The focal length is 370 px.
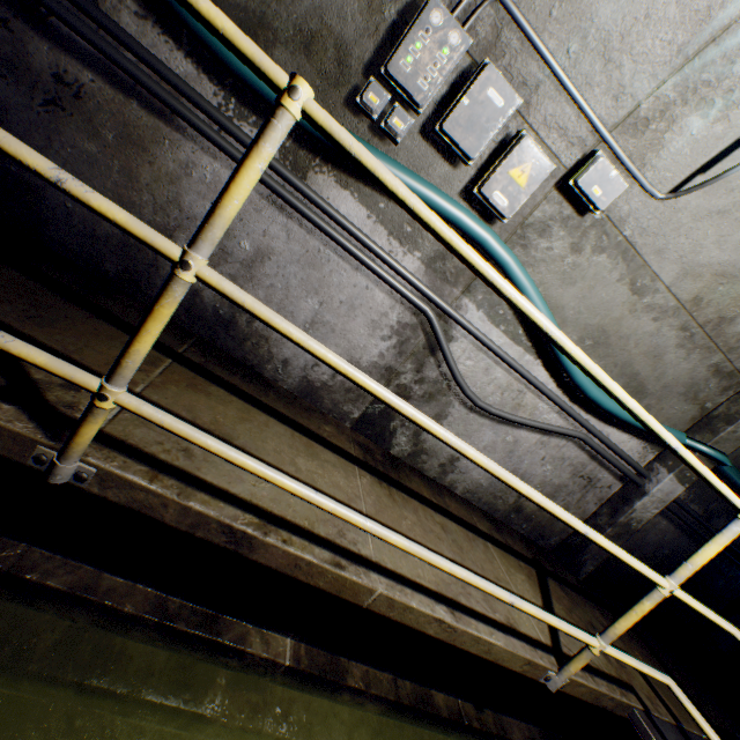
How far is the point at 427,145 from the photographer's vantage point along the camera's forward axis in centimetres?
220

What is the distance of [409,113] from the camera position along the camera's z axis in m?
2.12

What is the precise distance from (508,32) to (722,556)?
212 inches

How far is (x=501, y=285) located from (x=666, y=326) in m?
2.53

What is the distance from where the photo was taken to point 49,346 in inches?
57.8

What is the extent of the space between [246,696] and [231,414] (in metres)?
1.31

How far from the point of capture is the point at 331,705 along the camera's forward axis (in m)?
1.94

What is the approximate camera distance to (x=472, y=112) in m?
2.02

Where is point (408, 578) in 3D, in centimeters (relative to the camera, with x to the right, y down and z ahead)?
(18, 99, 176)

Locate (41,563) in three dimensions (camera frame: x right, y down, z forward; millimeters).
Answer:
(-1318, 776, 1482)

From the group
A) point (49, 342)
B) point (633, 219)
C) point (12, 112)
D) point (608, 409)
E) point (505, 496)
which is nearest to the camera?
point (49, 342)

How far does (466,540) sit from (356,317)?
1718 millimetres

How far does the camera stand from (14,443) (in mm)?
1115

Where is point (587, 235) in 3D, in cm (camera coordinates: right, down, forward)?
(147, -91, 249)

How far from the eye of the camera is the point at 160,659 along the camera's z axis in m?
1.62

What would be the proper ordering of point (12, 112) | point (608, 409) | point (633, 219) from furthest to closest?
point (608, 409) → point (633, 219) → point (12, 112)

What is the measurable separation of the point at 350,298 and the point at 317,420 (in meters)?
0.87

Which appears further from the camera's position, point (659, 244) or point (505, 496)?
point (505, 496)

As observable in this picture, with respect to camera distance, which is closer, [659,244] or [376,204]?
[376,204]

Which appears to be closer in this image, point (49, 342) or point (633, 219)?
point (49, 342)

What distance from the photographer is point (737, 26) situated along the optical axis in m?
1.80

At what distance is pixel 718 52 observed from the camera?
1.88 metres

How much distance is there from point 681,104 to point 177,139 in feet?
9.13
